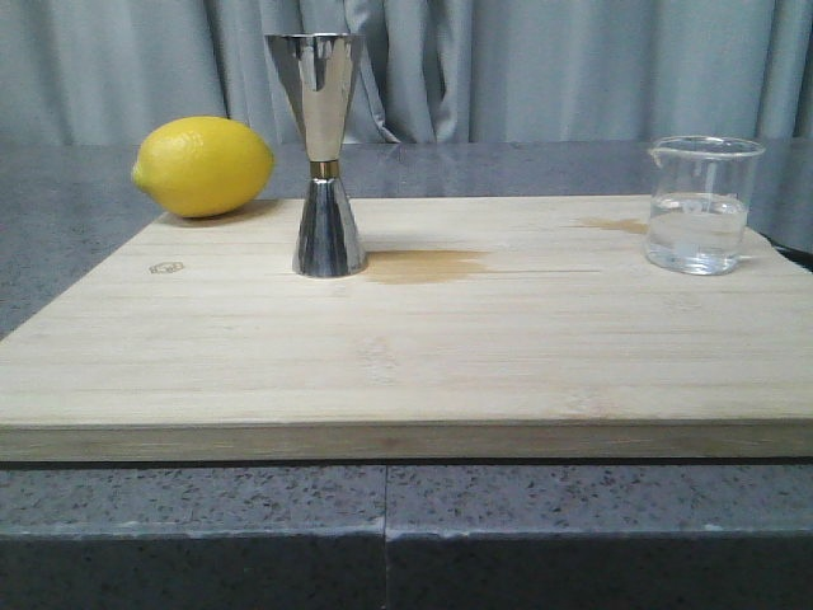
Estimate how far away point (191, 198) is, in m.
0.380
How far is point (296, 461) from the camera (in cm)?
20.8
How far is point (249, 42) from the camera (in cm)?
71.1
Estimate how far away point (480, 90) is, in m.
0.769
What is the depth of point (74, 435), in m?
0.204
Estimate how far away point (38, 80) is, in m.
0.736
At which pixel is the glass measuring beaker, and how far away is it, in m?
(698, 219), 0.300 m
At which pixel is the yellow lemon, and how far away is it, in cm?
(194, 167), 37.7 cm
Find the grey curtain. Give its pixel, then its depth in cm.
(422, 71), 73.9 cm
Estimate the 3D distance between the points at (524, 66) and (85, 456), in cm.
70.5
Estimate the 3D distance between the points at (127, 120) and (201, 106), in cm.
10.6
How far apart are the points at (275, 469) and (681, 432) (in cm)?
13.4
